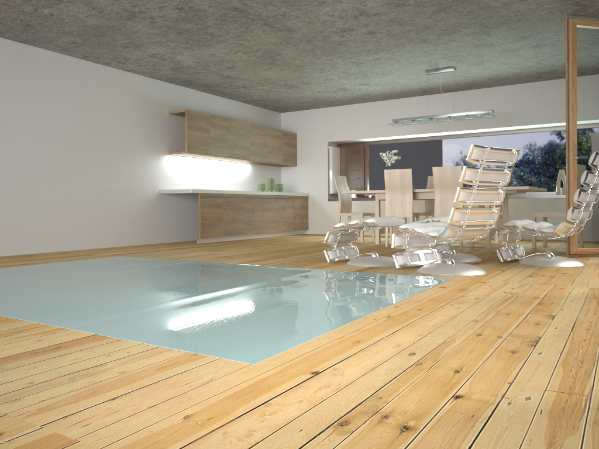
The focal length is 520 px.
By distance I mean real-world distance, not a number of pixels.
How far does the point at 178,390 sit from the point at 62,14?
189 inches

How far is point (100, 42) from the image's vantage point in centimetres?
601

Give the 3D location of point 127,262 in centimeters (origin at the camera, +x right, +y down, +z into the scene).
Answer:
(-169, 52, 508)

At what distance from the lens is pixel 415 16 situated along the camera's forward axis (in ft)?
17.1

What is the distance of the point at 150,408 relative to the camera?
1.37m

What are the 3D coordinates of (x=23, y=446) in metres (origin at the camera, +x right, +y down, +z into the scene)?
(-0.61, 0.53, 1.15)

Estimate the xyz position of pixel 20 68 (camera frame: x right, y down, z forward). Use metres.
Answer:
(-3.22, -1.63, 5.98)

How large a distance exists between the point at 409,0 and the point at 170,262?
3363mm

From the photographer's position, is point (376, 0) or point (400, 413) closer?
point (400, 413)

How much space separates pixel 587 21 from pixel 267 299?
15.0ft

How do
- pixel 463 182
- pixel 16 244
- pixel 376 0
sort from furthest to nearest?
pixel 16 244 → pixel 376 0 → pixel 463 182

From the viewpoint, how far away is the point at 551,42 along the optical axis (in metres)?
6.10

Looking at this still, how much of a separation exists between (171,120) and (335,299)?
580 centimetres

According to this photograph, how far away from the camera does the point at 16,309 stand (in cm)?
272

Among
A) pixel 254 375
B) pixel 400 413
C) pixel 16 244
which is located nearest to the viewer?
pixel 400 413

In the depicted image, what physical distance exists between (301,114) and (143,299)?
25.4 ft

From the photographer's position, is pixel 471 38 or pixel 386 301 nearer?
pixel 386 301

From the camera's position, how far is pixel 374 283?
355cm

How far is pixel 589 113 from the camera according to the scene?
5294 mm

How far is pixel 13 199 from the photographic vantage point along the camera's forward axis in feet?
19.4

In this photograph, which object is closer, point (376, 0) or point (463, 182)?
point (463, 182)

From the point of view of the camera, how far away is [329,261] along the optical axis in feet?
15.8

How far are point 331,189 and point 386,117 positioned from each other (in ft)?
5.58
